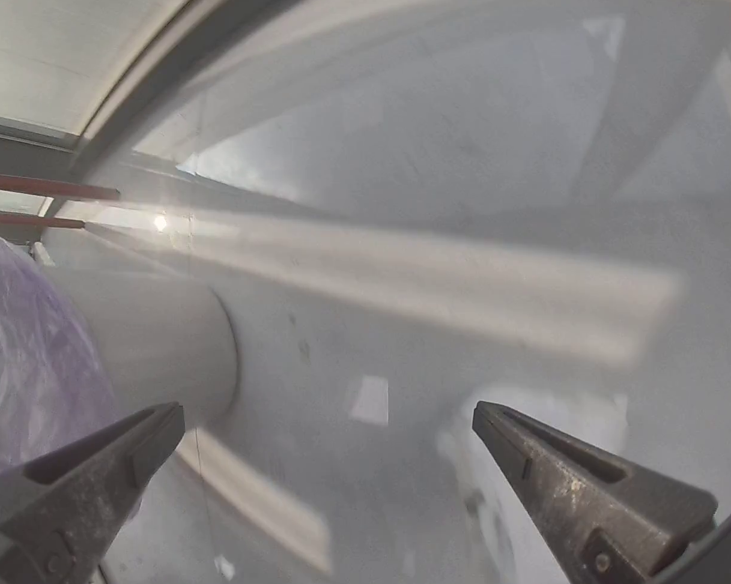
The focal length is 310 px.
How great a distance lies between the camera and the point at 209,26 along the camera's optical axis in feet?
1.06

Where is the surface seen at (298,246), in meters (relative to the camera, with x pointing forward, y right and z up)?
(0.286, -0.063, 0.043)

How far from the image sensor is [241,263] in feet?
1.06

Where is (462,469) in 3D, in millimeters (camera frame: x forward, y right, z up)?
(213, 73, -131)

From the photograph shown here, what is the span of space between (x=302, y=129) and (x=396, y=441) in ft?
0.98

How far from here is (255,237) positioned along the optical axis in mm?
314

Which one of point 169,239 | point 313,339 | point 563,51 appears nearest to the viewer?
point 563,51

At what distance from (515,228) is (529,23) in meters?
0.17

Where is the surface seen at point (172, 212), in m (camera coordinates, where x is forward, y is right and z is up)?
(0.396, -0.287, 0.115)

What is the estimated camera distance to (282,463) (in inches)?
11.75

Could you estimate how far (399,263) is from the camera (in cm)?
23.8

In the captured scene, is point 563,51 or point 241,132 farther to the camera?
point 241,132

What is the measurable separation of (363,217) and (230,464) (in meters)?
0.34

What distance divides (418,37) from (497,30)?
6.9 cm

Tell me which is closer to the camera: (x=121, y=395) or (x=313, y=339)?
(x=121, y=395)

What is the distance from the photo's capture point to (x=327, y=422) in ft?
0.89

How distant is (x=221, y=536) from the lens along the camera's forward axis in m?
0.36

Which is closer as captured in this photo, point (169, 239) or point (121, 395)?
point (121, 395)

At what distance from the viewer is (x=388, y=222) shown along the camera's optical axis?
0.24 meters

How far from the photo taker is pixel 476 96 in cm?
20.2

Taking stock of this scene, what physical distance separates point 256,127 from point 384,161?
0.18m

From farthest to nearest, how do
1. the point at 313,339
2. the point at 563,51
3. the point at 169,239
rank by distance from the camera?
the point at 169,239 → the point at 313,339 → the point at 563,51

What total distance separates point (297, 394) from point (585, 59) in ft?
1.20
